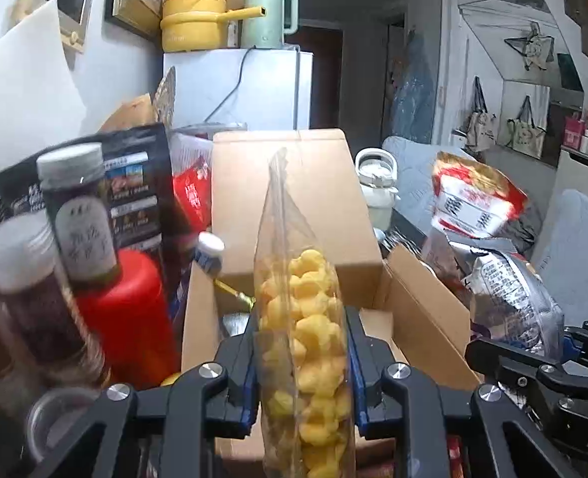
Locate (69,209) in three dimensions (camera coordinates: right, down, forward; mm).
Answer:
(-167, -21, 183)

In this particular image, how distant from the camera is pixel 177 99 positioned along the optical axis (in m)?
0.894

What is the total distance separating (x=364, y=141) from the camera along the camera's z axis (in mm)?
3359

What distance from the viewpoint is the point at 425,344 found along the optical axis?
32.2 centimetres

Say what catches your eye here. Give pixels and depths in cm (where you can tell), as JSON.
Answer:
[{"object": "open cardboard box", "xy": [298, 194]}, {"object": "dark printed pouch", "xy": [137, 189], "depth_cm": 32.3}, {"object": "red canister", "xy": [122, 324], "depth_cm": 23.6}]

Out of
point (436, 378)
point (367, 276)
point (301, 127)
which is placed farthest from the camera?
point (301, 127)

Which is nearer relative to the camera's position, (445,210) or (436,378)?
(436,378)

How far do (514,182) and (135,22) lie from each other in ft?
8.113

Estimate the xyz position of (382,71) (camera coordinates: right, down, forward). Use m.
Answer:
(0.926, -1.765, 2.807)

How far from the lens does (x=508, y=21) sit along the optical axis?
1.466 m

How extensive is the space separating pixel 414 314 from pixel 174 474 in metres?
0.348

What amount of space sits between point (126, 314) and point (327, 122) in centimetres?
392.2

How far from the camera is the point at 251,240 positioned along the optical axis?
402 millimetres

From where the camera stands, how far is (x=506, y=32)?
59.76 inches

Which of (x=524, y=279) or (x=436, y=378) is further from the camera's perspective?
(x=436, y=378)

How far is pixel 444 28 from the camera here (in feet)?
4.938

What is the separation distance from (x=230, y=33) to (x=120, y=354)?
1150 millimetres

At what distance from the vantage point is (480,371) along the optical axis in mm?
124
